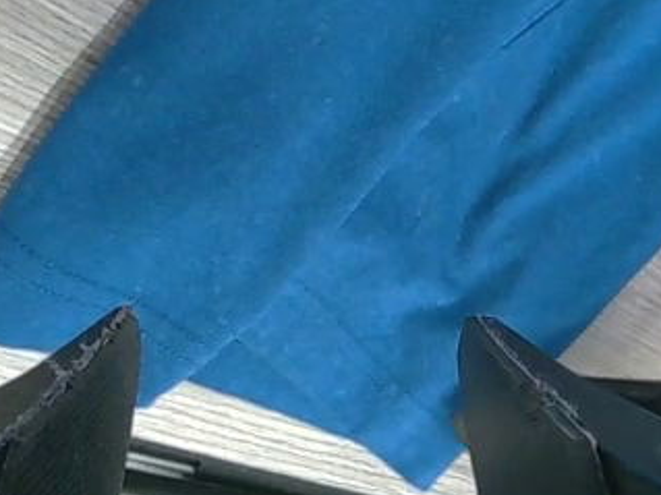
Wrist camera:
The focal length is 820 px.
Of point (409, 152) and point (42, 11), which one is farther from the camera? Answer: Point (409, 152).
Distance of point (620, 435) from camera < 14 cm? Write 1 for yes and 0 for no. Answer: 1
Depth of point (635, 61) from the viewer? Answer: 26.1 cm.
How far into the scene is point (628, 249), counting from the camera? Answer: 30.1 cm.
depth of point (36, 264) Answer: 20.2 cm.
